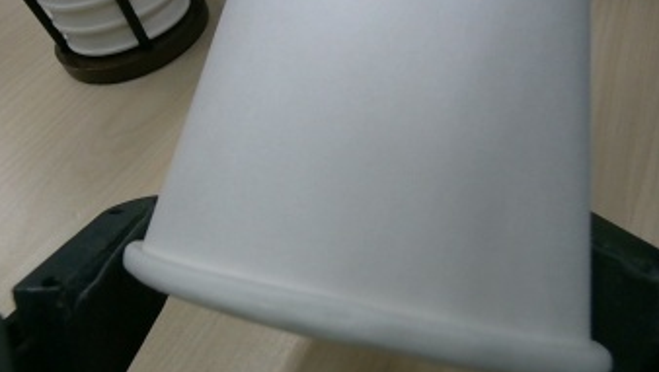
How far does the cup @ <388, 135> sit from the spot at <406, 65>? A rough figure will do.
Answer:
Approximately 1 centimeter.
How far does the spot at <457, 30> sit from the spot at <215, 273>? A rough figure will do.
Answer:
Approximately 5 centimeters.
How far does the spot at <264, 74> sit from the spot at <568, 92>? A rough figure will do.
Answer:
Approximately 5 centimeters.
How far does the spot at <106, 207> sit from the spot at <472, 273>? A rough figure will do.
Answer:
Approximately 19 centimeters.
Say the depth of the cup @ <388, 135>. A rough figure will do.
Answer:
Approximately 6 centimeters.
